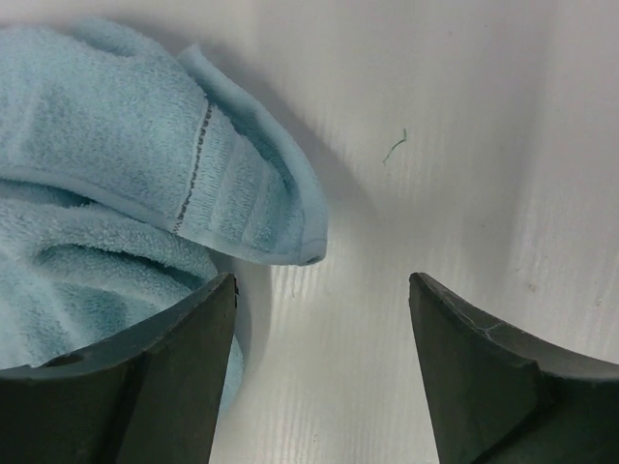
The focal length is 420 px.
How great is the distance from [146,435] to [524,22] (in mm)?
178

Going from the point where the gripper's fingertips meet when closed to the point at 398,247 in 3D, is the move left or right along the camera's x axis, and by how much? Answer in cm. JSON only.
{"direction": "right", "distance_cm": 3.6}

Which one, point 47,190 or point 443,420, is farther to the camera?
point 47,190

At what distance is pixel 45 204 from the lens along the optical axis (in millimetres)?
173

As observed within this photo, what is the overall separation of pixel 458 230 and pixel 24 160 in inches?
7.13

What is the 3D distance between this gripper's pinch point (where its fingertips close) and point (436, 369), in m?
0.05

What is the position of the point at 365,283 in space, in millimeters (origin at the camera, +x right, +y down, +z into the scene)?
(26, 24, 196)

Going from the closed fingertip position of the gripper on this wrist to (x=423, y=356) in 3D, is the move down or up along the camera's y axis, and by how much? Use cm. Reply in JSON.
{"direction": "down", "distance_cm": 2.1}

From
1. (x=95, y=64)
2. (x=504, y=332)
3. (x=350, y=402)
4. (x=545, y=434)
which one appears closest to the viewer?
(x=545, y=434)

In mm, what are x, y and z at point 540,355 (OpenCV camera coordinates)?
(42, 23, 75)

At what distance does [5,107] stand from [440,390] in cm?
19.6

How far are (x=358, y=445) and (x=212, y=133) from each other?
0.17 metres

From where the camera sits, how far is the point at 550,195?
0.534 ft

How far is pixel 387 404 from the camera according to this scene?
20.7 centimetres

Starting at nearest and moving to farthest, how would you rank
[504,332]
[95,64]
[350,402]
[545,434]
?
[545,434] → [504,332] → [95,64] → [350,402]

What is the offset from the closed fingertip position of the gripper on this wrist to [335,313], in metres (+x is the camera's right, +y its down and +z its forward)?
(0.008, 0.023, 0.056)

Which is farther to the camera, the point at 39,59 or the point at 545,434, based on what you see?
the point at 39,59

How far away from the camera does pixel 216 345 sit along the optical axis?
121 millimetres

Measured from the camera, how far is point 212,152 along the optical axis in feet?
0.56

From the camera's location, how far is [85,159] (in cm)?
17.5

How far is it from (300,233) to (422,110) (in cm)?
7.3

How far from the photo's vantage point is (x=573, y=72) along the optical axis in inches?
5.96

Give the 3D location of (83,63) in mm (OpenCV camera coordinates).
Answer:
(-90, -68, 170)

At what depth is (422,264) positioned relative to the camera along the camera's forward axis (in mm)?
185

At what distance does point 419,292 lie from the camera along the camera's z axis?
13.1 centimetres

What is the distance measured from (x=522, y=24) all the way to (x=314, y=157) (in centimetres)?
9.7

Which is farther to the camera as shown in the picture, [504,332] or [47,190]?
[47,190]
